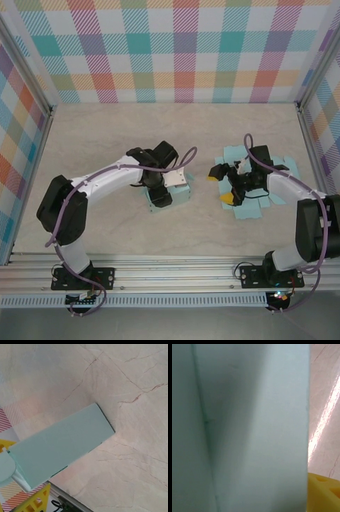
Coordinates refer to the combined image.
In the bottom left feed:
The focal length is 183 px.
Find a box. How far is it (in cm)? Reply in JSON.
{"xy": [61, 443], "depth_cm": 16.8}
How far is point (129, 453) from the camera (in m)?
0.200
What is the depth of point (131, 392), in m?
0.154
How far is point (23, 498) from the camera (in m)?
0.786
